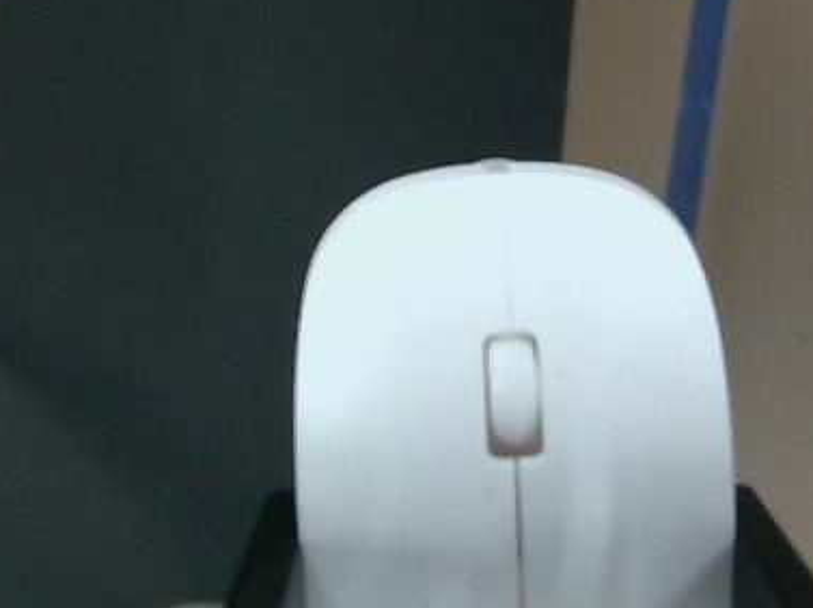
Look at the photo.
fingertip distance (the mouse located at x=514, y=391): 4 centimeters
